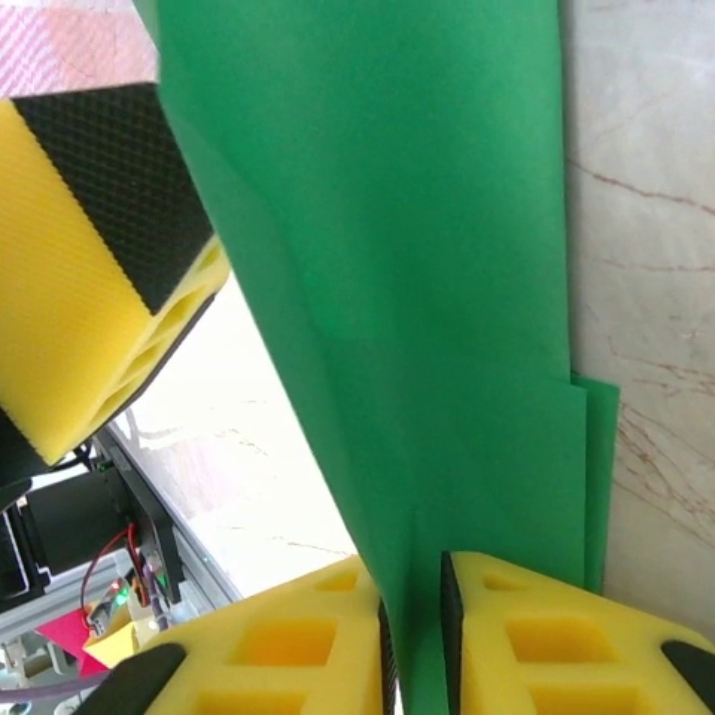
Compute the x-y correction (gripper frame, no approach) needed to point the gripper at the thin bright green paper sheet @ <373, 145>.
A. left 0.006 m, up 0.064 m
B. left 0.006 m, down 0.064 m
A.

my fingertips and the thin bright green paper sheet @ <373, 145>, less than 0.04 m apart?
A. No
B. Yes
A.

